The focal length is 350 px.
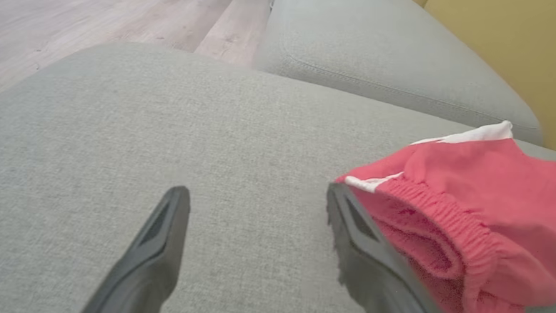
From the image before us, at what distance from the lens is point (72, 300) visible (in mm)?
165

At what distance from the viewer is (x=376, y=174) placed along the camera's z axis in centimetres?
22.6

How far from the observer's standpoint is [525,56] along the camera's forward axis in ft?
2.79

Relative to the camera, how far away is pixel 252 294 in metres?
0.19

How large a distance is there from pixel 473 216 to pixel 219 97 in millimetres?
245

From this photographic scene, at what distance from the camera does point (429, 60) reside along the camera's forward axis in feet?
2.35

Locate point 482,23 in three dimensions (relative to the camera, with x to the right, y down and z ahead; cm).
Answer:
(60.3, -39.3, 106.7)

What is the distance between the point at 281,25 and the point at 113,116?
0.57 m

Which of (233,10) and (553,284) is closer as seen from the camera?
(553,284)

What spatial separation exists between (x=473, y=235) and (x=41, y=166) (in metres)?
0.26

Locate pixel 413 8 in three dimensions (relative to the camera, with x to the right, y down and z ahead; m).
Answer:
(0.460, -0.507, 1.225)

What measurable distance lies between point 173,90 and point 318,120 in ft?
0.49

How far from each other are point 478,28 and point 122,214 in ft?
3.90

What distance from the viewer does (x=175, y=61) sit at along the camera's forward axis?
0.41m

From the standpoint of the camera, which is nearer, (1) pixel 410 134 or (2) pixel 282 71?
(1) pixel 410 134

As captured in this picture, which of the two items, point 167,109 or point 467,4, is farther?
point 467,4

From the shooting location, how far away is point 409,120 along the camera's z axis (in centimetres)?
42.3

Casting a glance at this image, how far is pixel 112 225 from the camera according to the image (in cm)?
20.1

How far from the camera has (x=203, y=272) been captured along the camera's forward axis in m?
0.19

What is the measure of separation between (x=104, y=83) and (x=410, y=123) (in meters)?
0.34

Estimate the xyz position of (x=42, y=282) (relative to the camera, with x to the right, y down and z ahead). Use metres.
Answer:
(-0.120, 0.064, 0.167)

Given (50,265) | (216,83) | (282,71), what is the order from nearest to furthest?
1. (50,265)
2. (216,83)
3. (282,71)

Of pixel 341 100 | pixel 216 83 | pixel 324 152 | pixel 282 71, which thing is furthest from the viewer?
pixel 282 71
